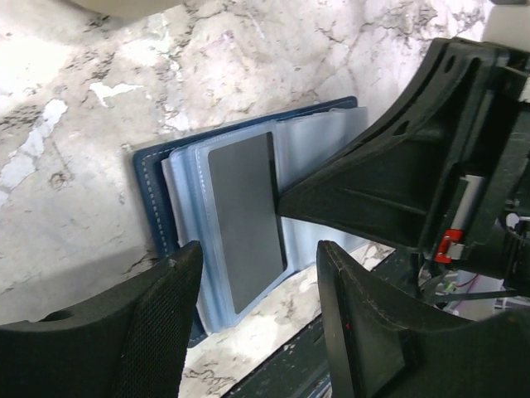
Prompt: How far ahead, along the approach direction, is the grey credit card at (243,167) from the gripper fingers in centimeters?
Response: Along the gripper's pointing direction, the grey credit card at (243,167) lies ahead of the fingertips by 4.9 cm.

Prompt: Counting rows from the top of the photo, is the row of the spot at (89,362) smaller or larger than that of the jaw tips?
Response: The row number is larger for the spot at (89,362).

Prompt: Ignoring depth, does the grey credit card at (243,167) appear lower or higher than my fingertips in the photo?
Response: In the photo, the grey credit card at (243,167) appears higher than the fingertips.

